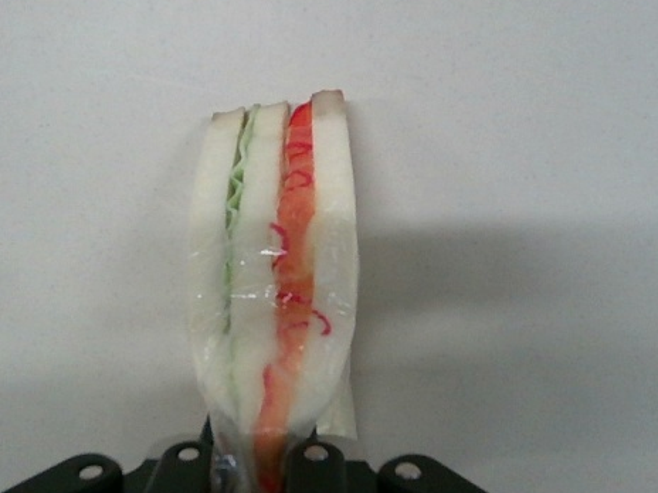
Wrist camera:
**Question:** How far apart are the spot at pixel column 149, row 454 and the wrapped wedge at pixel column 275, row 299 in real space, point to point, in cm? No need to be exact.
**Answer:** That's roughly 12 centimetres.

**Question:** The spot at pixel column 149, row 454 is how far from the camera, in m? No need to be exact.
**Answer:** Approximately 0.22 metres.

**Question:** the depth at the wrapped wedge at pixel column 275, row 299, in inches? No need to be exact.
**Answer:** Somewhere near 5 inches.

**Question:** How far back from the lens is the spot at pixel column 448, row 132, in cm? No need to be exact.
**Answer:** Roughly 21 centimetres from the viewpoint.

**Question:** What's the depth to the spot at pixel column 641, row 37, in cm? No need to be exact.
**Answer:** The depth is 20 centimetres.

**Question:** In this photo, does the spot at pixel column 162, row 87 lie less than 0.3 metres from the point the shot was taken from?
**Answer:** Yes

